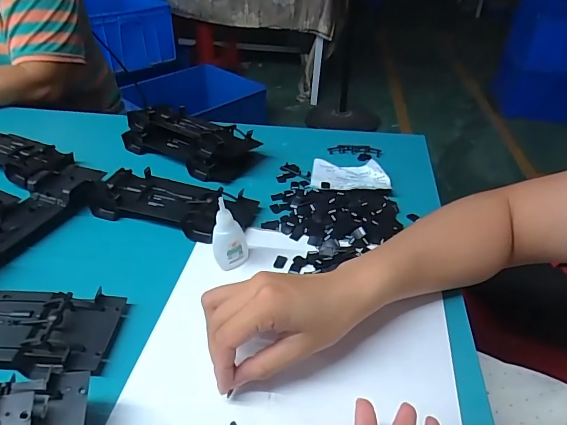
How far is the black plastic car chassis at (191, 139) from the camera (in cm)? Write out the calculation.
Endpoints: (127, 121), (247, 161)
Physical size: about 18.1 cm
Size in pixels = sqrt((247 - 127)^2 + (161 - 121)^2) = 126 px
Focal length: about 400 px
Distance = focal length * physical size / size in pixels = 400 * 18.1 / 126 = 57.5 cm
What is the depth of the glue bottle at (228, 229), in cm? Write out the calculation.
Endpoints: (219, 197), (237, 267)
Physical size: about 7.2 cm
Size in pixels = sqrt((237 - 219)^2 + (267 - 197)^2) = 72 px
Distance = focal length * physical size / size in pixels = 400 * 7.2 / 72 = 40.0 cm
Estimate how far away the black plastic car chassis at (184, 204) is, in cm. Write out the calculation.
Endpoints: (93, 186), (251, 225)
Physical size: about 19.2 cm
Size in pixels = sqrt((251 - 93)^2 + (225 - 186)^2) = 163 px
Distance = focal length * physical size / size in pixels = 400 * 19.2 / 163 = 47.1 cm
